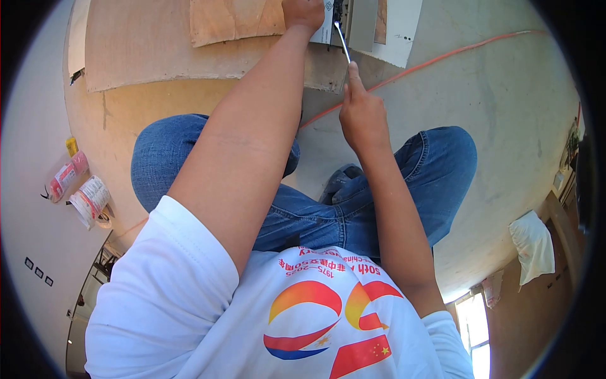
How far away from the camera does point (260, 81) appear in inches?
7.02

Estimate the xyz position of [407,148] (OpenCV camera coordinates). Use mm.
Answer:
(219, -72, 331)

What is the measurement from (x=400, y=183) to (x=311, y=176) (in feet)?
1.466

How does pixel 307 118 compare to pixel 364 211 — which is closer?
pixel 364 211

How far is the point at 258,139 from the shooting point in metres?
0.163

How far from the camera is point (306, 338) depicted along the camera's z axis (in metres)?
0.130

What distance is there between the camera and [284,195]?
12.25 inches

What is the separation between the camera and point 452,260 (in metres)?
1.047

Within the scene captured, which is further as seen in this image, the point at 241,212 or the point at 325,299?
the point at 325,299

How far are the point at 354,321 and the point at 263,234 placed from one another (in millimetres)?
172

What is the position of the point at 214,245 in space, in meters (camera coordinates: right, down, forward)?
(-0.052, 0.038, 0.112)

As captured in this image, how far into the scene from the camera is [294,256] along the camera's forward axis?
0.225 m

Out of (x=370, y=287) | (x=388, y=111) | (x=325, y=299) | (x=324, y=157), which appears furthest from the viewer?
(x=324, y=157)

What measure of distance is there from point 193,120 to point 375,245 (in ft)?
1.112

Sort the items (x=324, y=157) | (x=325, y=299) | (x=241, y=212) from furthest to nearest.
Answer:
1. (x=324, y=157)
2. (x=325, y=299)
3. (x=241, y=212)

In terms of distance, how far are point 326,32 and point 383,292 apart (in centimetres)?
42.2

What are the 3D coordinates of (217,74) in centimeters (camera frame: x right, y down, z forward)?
(-18.8, -27.0, 38.9)

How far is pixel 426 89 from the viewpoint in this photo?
427mm

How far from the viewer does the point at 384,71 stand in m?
0.426

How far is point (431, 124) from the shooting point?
1.621 feet

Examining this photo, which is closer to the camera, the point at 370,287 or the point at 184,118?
the point at 184,118

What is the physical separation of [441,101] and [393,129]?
201mm

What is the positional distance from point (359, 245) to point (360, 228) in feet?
0.102
